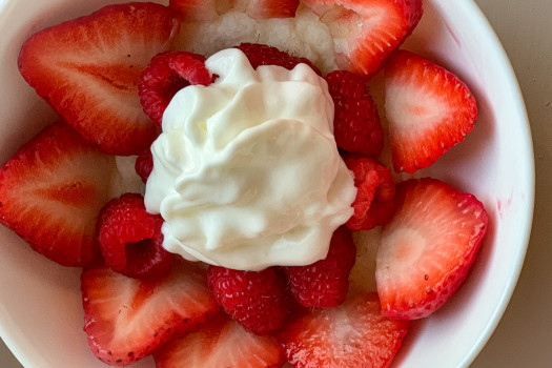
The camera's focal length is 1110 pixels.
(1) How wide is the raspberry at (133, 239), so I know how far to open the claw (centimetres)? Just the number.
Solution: 1.8
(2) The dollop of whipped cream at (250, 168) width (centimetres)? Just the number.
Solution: 5.1
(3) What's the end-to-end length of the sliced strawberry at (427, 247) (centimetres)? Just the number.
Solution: 3.7
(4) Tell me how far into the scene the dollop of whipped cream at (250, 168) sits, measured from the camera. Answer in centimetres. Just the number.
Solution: 27.7
